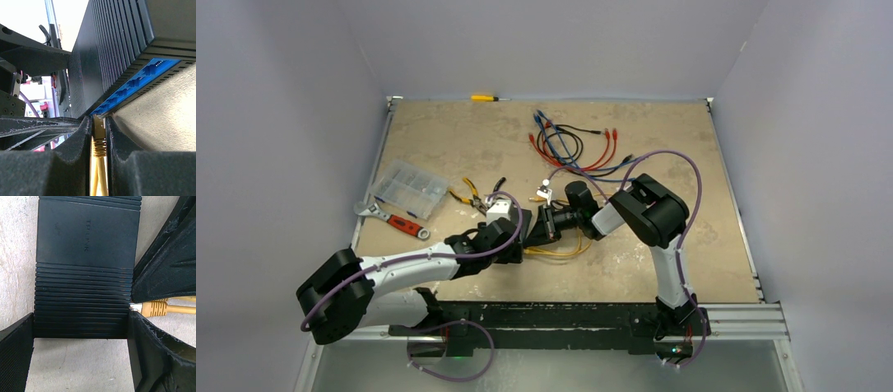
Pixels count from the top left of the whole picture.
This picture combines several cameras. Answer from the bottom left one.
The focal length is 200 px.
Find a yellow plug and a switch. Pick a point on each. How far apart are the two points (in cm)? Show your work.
Yellow plug: pixel (150, 308), depth ≈ 15.4 cm
Switch: pixel (87, 257), depth ≈ 12.9 cm
Offset across the image ≈ 6.0 cm
Depth offset = 15.4 − 12.9 = 2.5 cm
Straight-line distance = √(offset across the image² + depth offset²) = √(6.0² + 2.5²) = 6.5 cm
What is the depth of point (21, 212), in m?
0.143
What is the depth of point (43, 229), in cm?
12.2
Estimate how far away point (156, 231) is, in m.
0.166
